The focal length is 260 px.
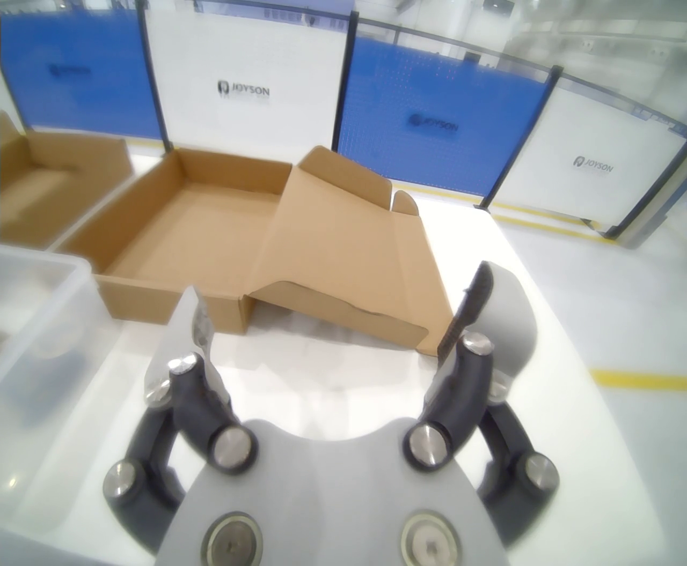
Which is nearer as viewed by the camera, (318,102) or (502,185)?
(318,102)

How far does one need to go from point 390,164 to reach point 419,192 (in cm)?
40.9

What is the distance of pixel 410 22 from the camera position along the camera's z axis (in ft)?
5.248

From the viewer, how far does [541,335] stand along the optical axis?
356 millimetres

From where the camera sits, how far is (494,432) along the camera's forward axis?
0.074 meters

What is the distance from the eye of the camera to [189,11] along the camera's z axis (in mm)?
1604

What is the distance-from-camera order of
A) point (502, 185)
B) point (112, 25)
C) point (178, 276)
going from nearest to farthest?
point (178, 276) < point (112, 25) < point (502, 185)

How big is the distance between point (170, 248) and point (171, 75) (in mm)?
2360

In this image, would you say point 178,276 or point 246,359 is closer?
point 246,359

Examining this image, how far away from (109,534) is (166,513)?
0.210 m

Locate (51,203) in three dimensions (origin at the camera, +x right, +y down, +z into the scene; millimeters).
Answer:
(-399, -98, 335)

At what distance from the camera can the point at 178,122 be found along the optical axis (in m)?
2.127

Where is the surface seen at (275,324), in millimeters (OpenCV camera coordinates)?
(-73, 61, 309)

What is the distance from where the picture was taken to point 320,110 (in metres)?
2.003

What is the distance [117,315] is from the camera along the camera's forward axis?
281mm

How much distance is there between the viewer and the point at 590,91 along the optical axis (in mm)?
1768

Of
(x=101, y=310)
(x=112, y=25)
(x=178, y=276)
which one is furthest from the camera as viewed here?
(x=112, y=25)

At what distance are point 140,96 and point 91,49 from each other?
17.95 inches

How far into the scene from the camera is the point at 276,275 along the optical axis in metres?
0.277

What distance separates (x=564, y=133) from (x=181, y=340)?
3014 mm

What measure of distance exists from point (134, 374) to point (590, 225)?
3968mm

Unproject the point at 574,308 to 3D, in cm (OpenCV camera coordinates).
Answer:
(171.6, 24.9, 174.6)

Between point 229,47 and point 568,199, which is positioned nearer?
point 229,47
